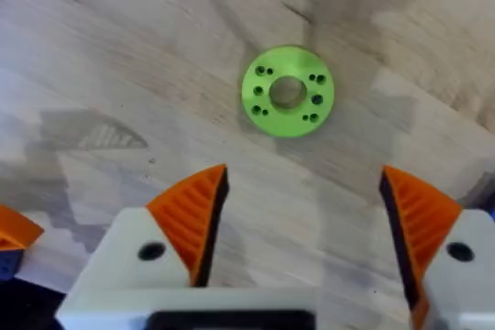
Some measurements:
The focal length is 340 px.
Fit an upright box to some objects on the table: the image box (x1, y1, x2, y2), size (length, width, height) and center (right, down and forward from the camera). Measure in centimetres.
green plastic ring: [241, 46, 335, 138]; [8.6, 8.6, 2.2]; [4.0, -7.2, 32.7] cm

